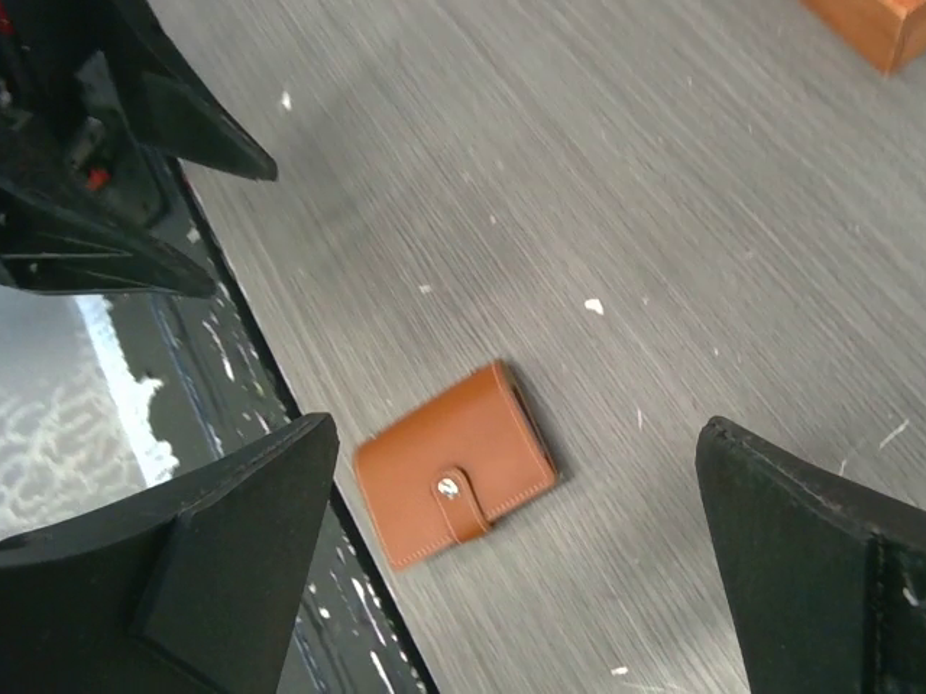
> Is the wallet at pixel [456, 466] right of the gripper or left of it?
left
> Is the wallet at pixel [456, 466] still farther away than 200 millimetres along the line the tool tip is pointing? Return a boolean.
False
